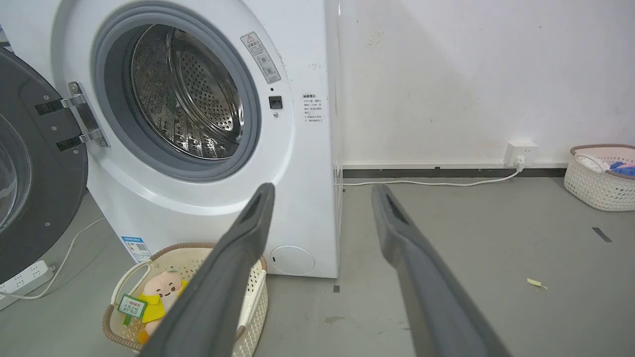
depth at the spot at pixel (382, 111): 35.7 inches
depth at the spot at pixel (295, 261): 23.8 inches
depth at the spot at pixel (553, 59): 29.4 inches
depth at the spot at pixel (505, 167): 36.7 inches
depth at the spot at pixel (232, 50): 15.6 inches
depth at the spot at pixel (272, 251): 23.4 inches
